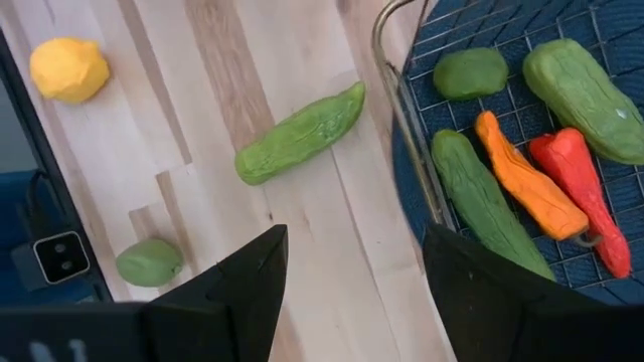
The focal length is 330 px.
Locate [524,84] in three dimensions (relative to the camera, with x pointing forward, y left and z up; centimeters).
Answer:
(27.8, -17.0, 8.4)

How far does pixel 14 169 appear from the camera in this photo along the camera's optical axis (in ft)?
1.115

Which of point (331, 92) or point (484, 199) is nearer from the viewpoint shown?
point (484, 199)

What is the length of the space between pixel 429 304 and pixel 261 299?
0.914ft

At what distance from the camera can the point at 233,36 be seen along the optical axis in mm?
301

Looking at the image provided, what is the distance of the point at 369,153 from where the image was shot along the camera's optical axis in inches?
11.86

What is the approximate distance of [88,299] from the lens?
348 millimetres

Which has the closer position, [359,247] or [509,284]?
[509,284]

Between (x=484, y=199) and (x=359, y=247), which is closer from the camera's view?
(x=484, y=199)

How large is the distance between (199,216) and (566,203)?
0.326m

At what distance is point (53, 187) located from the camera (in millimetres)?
340

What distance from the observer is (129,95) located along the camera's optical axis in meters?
0.320

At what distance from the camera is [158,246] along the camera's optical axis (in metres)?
0.311

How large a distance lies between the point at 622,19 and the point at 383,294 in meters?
0.308

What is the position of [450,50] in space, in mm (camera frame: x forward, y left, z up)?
(279, -106, 114)

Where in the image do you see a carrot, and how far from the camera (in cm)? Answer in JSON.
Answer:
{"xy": [528, 188], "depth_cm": 26.0}

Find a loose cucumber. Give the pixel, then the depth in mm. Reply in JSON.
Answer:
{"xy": [300, 132], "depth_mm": 266}

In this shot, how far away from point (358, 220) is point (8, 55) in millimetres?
391

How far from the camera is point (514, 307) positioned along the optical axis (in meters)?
0.062

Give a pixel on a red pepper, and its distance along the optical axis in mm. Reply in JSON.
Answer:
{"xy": [584, 196], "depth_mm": 256}
